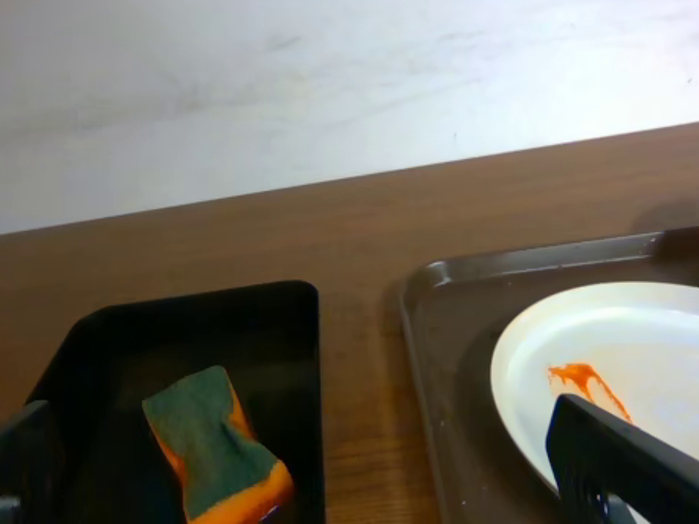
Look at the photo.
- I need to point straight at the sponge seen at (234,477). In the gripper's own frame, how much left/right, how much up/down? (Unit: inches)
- The sideways and vertical offset from the gripper's axis to the sponge seen at (234,477) is 1.4 in left and 5.6 in down.
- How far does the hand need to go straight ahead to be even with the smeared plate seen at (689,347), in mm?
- I'd say 172 mm.
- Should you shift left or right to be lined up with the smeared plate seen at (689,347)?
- Right, as far as I can tell.
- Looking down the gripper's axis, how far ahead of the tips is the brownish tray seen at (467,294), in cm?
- 26.0 cm.
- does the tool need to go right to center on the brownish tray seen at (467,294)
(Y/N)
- Y.
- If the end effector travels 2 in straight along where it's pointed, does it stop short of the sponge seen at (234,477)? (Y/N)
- Y.
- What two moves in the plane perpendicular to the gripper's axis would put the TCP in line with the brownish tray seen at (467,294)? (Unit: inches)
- To center the brownish tray seen at (467,294) on the tool axis, the gripper moves 4.9 in right and 5.0 in down.
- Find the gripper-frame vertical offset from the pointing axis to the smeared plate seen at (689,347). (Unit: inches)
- The up/down offset of the smeared plate seen at (689,347) from the tool axis, in gripper coordinates, is 4.4 in down.
